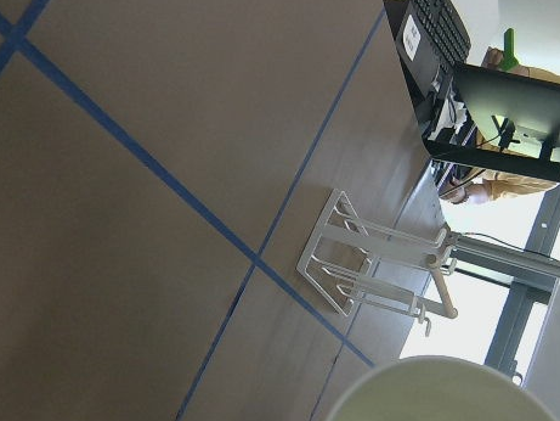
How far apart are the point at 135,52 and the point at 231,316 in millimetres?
343

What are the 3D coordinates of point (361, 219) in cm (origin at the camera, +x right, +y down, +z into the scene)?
(13.2, 1.5, 92.4)

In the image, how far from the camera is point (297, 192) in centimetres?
72.8

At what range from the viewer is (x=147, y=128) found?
0.480 metres

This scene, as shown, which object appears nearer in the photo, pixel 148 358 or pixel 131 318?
pixel 131 318

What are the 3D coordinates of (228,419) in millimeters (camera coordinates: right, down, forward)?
(-67, 272, 732)

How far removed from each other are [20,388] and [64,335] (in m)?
0.052

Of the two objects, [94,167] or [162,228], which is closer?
[94,167]

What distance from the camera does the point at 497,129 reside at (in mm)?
1232

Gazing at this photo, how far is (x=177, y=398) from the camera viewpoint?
2.046 feet

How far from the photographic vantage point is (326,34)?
0.686 metres

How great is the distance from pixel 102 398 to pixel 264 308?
10.43 inches

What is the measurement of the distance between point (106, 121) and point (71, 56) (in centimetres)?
5.8

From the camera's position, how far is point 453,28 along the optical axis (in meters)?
1.309

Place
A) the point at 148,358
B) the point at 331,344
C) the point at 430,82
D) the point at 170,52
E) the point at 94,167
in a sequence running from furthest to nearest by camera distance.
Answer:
the point at 430,82
the point at 331,344
the point at 148,358
the point at 170,52
the point at 94,167

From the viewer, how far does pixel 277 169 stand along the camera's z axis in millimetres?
674

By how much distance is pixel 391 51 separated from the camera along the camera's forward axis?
85.8 cm

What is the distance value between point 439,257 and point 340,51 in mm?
289

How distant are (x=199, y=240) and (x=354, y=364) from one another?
626mm

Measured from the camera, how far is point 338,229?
78.2 cm

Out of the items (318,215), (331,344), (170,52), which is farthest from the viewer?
(331,344)

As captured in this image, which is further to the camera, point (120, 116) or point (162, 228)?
point (162, 228)

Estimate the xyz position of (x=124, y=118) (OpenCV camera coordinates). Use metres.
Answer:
(-0.126, -0.074, 0.455)
